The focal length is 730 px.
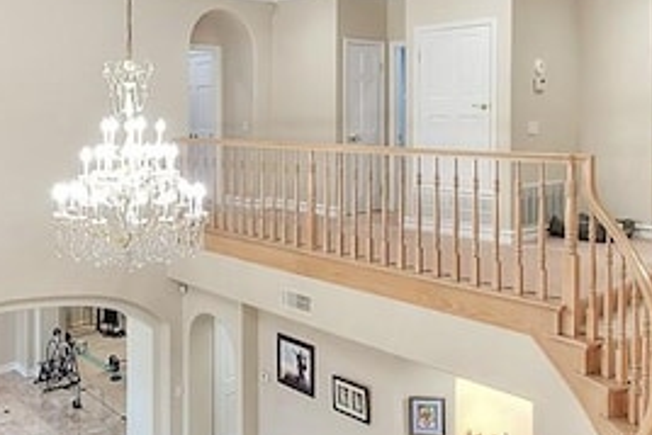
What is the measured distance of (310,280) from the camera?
6.48 metres

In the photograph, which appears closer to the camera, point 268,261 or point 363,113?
point 268,261

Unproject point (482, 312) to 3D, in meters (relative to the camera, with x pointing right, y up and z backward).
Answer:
(1.01, -0.64, -5.31)

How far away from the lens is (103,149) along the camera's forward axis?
15.0 feet

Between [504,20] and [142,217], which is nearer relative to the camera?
[142,217]

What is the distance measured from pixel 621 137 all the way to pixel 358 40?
114 inches

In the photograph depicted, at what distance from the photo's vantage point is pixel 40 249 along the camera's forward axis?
6.87 metres

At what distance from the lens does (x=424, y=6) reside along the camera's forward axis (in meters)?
7.60

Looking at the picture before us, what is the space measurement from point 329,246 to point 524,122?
232 centimetres

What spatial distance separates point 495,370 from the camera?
524 cm

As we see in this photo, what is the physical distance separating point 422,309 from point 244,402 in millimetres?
3204

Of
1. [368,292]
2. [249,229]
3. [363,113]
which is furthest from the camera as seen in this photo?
[363,113]

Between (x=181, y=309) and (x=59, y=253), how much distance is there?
181 cm

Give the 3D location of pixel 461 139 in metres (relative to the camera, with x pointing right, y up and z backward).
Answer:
(1.25, 0.76, -7.56)

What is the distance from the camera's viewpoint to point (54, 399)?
11042mm

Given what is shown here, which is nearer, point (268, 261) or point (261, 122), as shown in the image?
point (268, 261)

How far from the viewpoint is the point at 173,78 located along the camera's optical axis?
7.87 meters

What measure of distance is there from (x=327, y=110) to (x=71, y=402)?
6182 millimetres

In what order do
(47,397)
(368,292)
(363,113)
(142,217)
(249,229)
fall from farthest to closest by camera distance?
(47,397), (363,113), (249,229), (368,292), (142,217)

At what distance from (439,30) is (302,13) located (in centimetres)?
188

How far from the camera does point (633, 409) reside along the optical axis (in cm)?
429

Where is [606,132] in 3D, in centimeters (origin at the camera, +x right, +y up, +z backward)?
(266, 84, -789)

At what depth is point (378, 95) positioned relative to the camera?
30.0 ft
